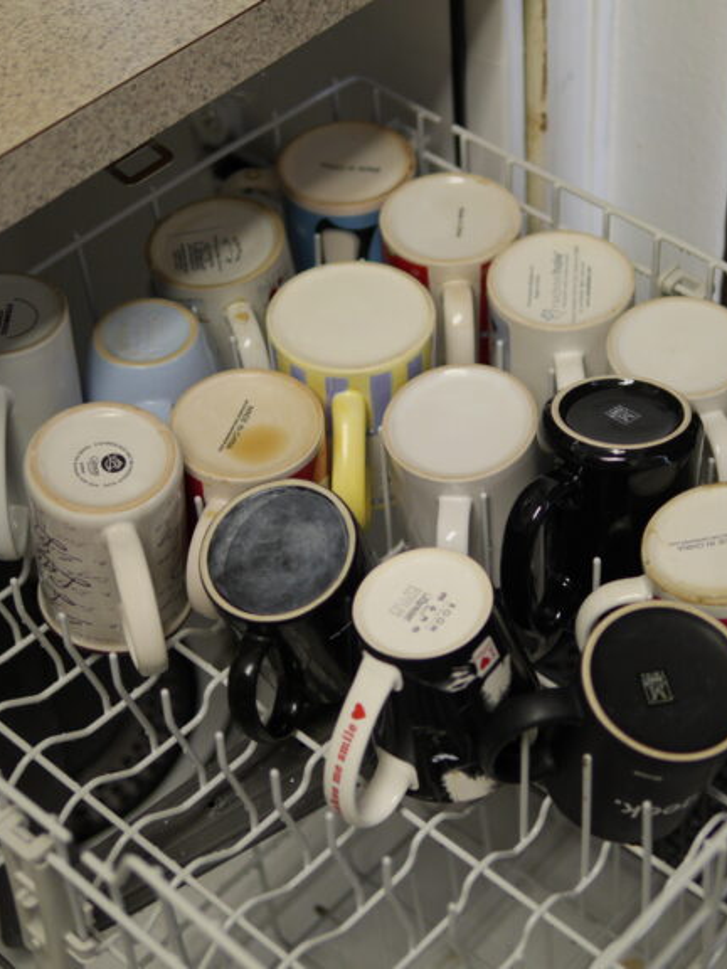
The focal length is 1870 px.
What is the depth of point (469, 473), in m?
0.956
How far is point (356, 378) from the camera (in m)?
1.004
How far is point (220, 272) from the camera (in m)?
1.066
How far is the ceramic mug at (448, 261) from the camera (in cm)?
111.8
